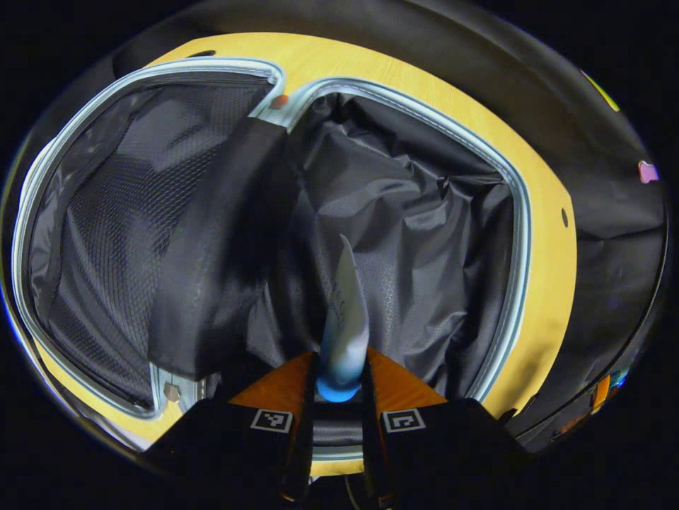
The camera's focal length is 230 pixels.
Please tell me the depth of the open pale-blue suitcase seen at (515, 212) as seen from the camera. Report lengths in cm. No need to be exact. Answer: ~16 centimetres
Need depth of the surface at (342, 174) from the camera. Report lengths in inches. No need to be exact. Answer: ~7 inches
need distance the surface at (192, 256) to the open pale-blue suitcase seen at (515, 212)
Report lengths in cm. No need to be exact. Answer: ~24 centimetres
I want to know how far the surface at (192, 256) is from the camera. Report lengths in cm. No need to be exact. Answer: ~8 centimetres
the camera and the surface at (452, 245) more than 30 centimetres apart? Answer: no
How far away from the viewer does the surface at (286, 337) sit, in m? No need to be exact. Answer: ~0.14 metres
